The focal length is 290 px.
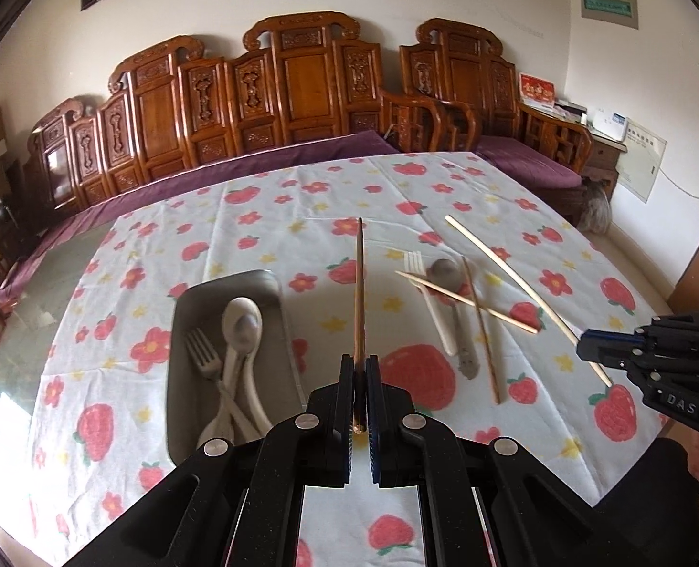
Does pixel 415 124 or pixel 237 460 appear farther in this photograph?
pixel 415 124

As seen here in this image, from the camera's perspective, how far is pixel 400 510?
180 mm

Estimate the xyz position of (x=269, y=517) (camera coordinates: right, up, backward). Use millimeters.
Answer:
(-17, -48, -45)

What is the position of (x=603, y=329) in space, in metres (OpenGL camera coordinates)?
(0.345, -0.060, -0.286)

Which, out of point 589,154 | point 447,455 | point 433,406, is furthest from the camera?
point 589,154

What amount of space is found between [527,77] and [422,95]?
0.760m

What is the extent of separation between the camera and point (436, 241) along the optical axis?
0.430 m

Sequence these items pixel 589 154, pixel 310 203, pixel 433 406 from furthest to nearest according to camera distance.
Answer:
pixel 589 154 > pixel 310 203 > pixel 433 406

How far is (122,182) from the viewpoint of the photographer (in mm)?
1059

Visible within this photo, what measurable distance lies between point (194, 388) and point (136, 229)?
0.486 metres

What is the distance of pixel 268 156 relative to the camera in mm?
1082

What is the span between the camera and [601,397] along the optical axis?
0.220 m

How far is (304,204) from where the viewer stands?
1.735 feet

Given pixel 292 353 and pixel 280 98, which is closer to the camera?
pixel 292 353

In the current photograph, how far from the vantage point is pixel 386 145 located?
42.18 inches

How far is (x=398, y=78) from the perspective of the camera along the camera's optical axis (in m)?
1.159

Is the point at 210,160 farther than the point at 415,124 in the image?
Yes

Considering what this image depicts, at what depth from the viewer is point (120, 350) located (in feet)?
0.986

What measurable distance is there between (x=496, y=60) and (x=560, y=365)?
5.412 feet

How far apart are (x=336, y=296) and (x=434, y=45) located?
56.78 inches

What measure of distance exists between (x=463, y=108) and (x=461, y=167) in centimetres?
32.2

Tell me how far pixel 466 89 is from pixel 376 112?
514 mm

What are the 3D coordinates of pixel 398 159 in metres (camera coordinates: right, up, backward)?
(0.122, 0.313, -0.686)
